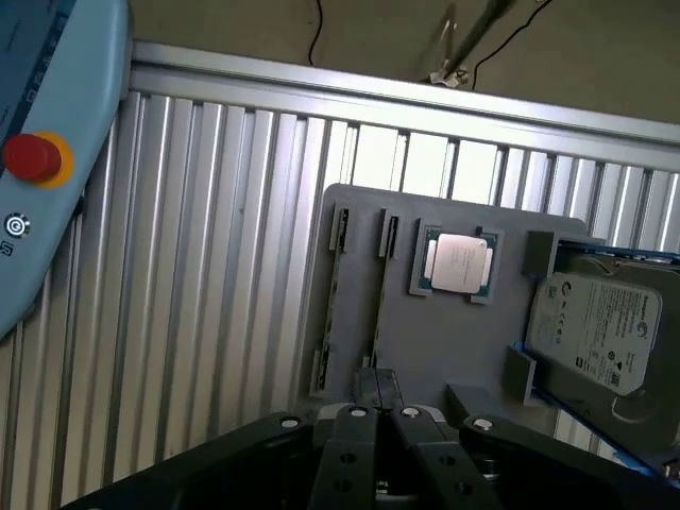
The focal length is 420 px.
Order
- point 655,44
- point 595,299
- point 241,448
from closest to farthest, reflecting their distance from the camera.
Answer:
1. point 241,448
2. point 595,299
3. point 655,44

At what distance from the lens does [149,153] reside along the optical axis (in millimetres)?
321

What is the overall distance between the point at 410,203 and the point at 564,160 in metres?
0.129

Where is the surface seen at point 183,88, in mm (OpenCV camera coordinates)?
(-119, -131, 318)

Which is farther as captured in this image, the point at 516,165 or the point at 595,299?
the point at 516,165

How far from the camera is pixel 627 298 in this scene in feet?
0.747

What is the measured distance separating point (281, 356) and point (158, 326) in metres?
0.100

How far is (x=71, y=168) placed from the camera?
27.8 cm

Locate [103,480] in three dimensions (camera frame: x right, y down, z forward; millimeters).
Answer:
(-193, 181, 339)

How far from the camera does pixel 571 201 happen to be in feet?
1.091

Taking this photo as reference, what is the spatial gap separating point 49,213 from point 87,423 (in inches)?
6.79

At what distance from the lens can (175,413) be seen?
336 millimetres

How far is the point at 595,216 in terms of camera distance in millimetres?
334

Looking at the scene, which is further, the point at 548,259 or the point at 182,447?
the point at 182,447

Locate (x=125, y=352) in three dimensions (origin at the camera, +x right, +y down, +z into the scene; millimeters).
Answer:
(-170, 74, 331)

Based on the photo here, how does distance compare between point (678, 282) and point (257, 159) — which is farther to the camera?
point (257, 159)

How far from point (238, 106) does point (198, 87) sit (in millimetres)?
33

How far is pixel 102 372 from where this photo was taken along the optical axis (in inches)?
13.07

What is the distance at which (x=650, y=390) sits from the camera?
0.205m

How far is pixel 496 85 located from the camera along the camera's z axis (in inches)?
44.52

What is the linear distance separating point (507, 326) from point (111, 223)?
32.1cm

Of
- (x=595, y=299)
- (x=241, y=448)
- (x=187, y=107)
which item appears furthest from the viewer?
(x=187, y=107)

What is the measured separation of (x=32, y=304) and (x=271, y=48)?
3.300 ft
